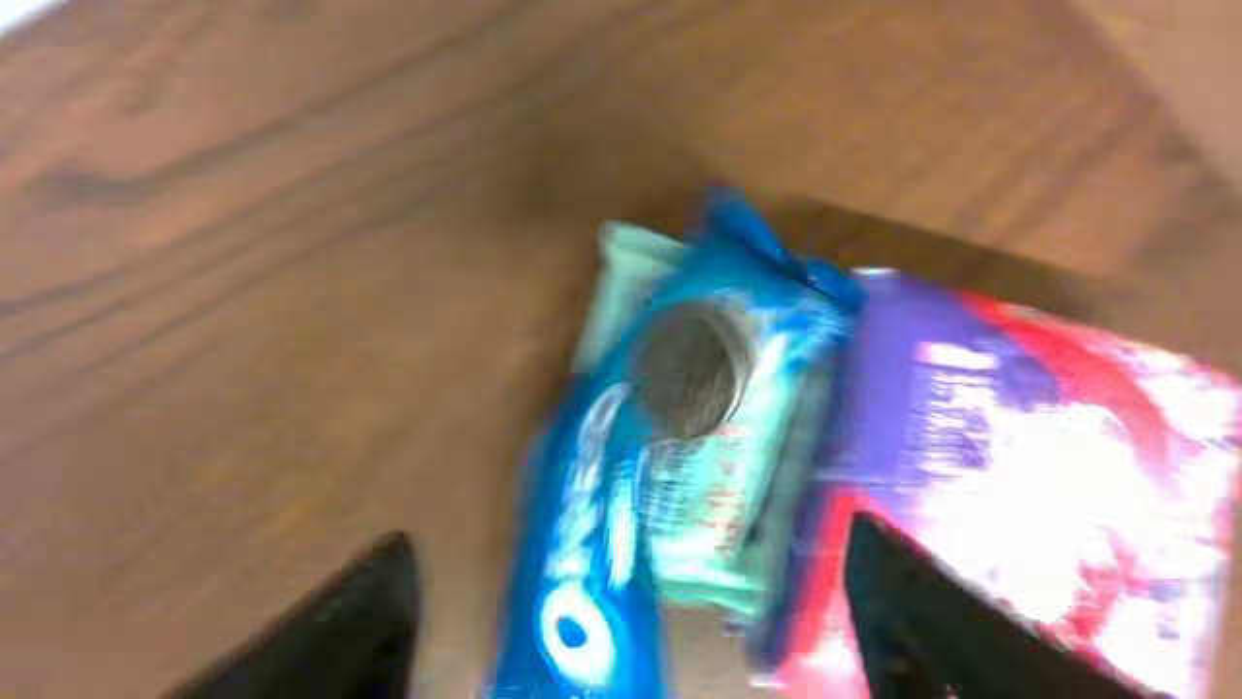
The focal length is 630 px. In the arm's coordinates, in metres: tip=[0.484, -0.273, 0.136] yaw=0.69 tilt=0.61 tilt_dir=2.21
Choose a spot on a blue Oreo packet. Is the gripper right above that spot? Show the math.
Blue Oreo packet: at (594, 509)
Going straight down, the gripper lands at: (604, 521)
Error right in the picture: about -0.003 m
Error up in the picture: about 0.004 m
Picture right, in the arm's axes = (cos(yaw), sin(yaw)) = (cos(0.69), sin(0.69)) = (0.771, 0.637)
Picture up, in the arm's axes = (-sin(yaw), cos(yaw)) = (-0.637, 0.771)
Move = error right * picture right + error up * picture up = -0.003 * (0.771, 0.637) + 0.004 * (-0.637, 0.771) = (-0.005, 0.001) m
Target = tip + move = (0.484, -0.273) + (-0.005, 0.001) = (0.479, -0.272) m
Distance to move = sqrt((-0.005)^2 + 0.001^2) = 0.005 m
Lined up (within 0.02 m)? 0.005 < 0.02, so yes
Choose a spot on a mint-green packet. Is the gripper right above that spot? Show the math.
Mint-green packet: at (719, 507)
Going straight down, the gripper lands at: (604, 521)
Error right in the picture: about 0.036 m
Error up in the picture: about 0.004 m
Picture right, in the arm's axes = (cos(yaw), sin(yaw)) = (cos(0.69), sin(0.69)) = (0.771, 0.637)
Picture up, in the arm's axes = (-sin(yaw), cos(yaw)) = (-0.637, 0.771)
Move = error right * picture right + error up * picture up = 0.036 * (0.771, 0.637) + 0.004 * (-0.637, 0.771) = (0.025, 0.026) m
Target = tip + move = (0.484, -0.273) + (0.025, 0.026) = (0.509, -0.247) m
Distance to move = sqrt(0.025^2 + 0.026^2) = 0.036 m
Lined up (within 0.02 m)? 0.036 >= 0.02, so no
